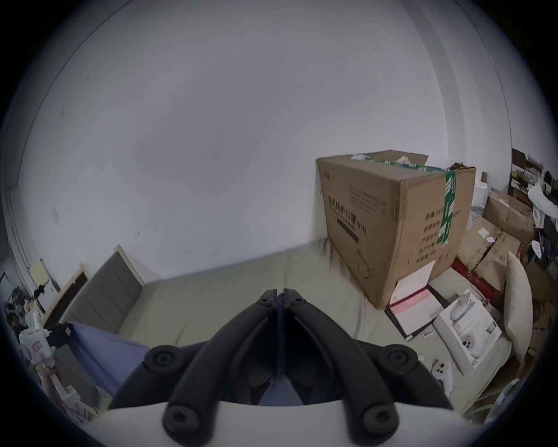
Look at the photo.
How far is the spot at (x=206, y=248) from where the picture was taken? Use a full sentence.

The camera's distance to the spot at (x=206, y=248) comes out to 0.980 m.

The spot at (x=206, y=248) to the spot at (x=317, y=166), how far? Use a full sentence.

The 3D distance between the spot at (x=206, y=248) and the spot at (x=317, y=166) comes to 0.833 m.

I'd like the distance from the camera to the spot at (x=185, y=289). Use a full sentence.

The distance from the camera to the spot at (x=185, y=289) is 0.882 m.

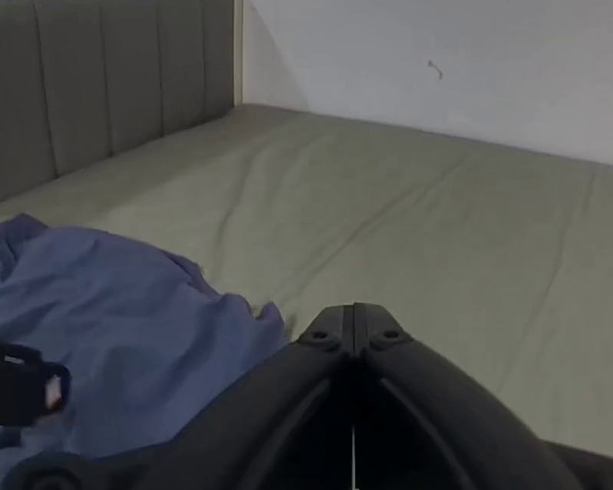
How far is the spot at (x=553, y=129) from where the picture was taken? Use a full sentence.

The camera's distance to the spot at (x=553, y=129) comes out to 0.920 m.

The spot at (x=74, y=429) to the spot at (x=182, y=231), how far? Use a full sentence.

The 3D distance between the spot at (x=74, y=429) and the spot at (x=182, y=231) comes to 0.347 m.

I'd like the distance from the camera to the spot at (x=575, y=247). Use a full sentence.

The distance from the camera to the spot at (x=575, y=247) is 0.594 m.

